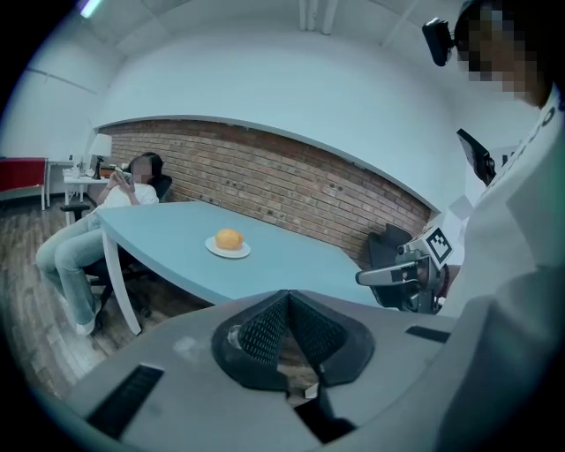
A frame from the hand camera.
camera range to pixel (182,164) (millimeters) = 976
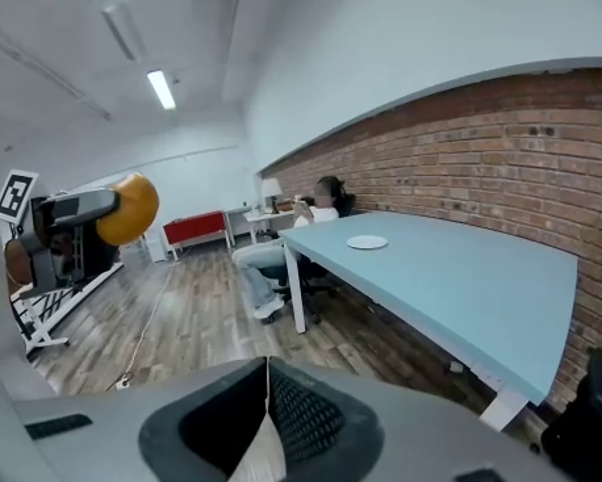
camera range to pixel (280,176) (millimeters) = 3301
